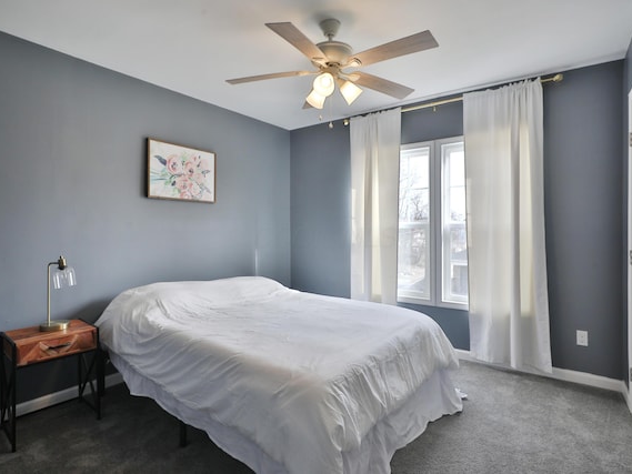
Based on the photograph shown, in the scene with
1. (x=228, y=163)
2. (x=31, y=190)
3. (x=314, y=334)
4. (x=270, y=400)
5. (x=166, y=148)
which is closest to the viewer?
(x=270, y=400)

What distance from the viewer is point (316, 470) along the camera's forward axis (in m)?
1.37

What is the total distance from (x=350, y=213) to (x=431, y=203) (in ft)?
3.11

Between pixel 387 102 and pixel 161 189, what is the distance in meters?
2.34

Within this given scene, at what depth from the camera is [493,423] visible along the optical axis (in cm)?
232

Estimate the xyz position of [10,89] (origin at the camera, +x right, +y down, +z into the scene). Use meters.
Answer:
(-2.05, -1.00, 2.48)

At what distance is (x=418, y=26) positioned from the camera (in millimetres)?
2284

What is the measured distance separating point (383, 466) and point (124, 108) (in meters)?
3.21

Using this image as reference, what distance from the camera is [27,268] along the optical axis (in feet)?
8.43

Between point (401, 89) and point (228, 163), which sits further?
point (228, 163)

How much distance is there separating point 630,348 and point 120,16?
3.98m

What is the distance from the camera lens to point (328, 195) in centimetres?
432

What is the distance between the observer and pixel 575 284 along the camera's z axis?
2.88 m

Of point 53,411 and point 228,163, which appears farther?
point 228,163

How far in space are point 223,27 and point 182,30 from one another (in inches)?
11.0

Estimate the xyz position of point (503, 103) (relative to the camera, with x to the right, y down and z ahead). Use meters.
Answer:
(1.63, -1.16, 3.08)

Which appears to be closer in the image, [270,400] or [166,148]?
[270,400]

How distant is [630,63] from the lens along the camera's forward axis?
8.07 feet

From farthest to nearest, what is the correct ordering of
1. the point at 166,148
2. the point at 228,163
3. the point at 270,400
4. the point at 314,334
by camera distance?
the point at 228,163 → the point at 166,148 → the point at 314,334 → the point at 270,400

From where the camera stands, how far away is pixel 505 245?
10.1ft

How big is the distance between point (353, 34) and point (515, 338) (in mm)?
2672

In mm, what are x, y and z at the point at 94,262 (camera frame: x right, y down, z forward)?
(-1744, 202, 2898)

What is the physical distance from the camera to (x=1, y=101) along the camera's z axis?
2.45 metres
